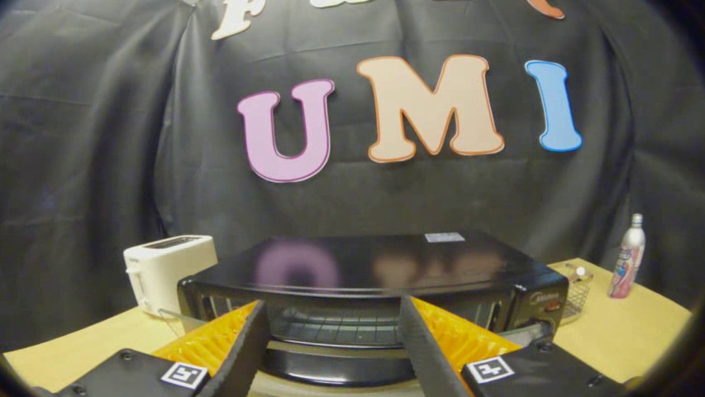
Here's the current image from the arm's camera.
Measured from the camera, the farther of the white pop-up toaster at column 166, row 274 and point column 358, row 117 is point column 358, row 117.
